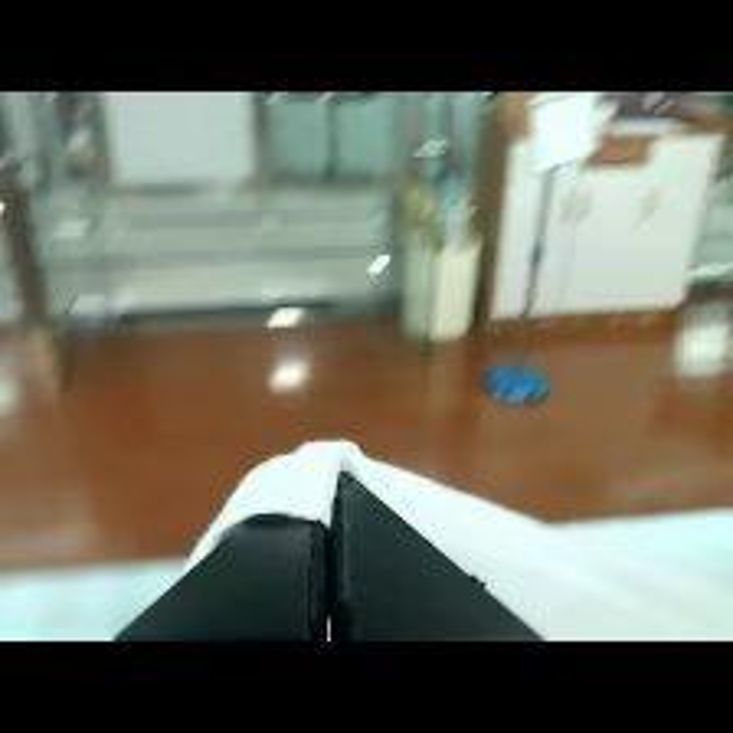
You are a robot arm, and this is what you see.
Which of the spot at (659, 328) and the spot at (544, 453) is at the greater distance from the camera?

The spot at (659, 328).

what depth is the spot at (276, 430) at

Approx. 1.27 m.

Find the depth of the spot at (93, 495).

Approx. 1.11 m.

What depth does the camera see the spot at (404, 463) at?

Approx. 1.20 m.

Find the distance between the spot at (531, 400) and the camera.

Approx. 1.37 m.

Estimate depth: the spot at (116, 482).

Approx. 1.14 m.

Measure the straight-line distance from the spot at (276, 430) to the spot at (116, 482).

Approx. 0.27 m.

How far from the spot at (659, 328) is the spot at (93, 495)?

Approx. 1.17 m.

